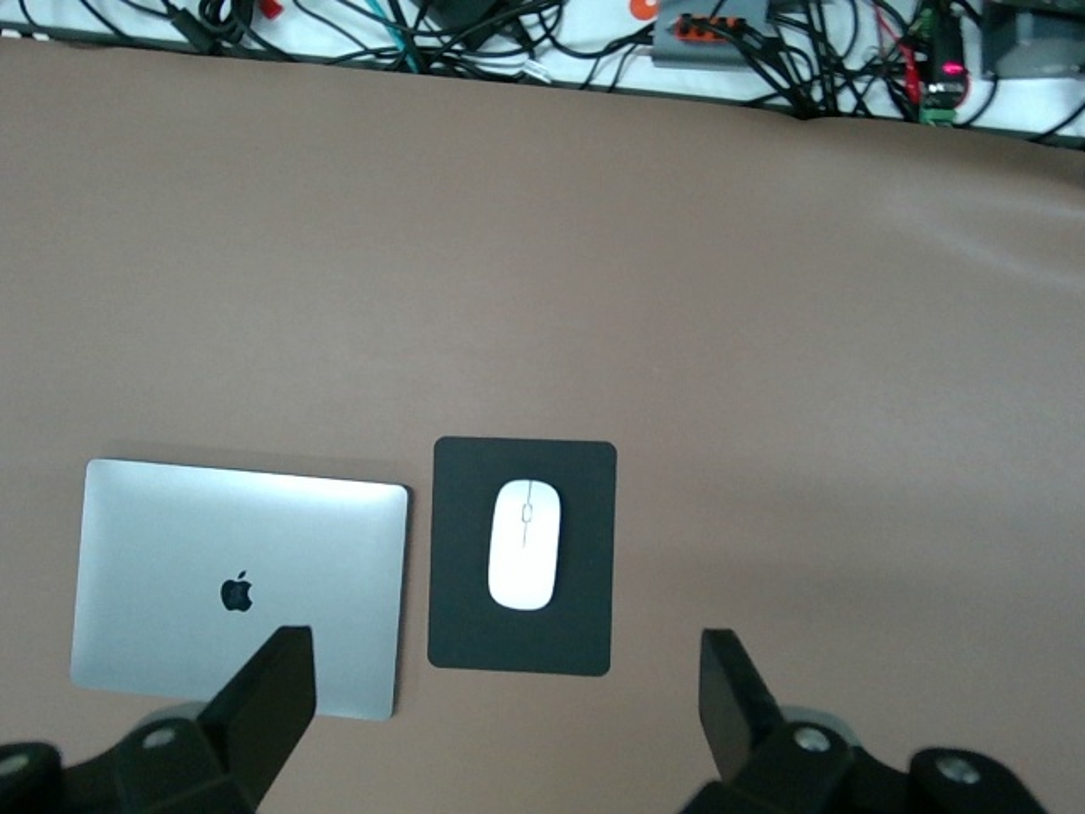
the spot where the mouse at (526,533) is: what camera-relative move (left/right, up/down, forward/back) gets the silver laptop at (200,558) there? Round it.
30 cm right, 3 cm up, 3 cm back
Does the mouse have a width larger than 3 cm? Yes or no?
yes
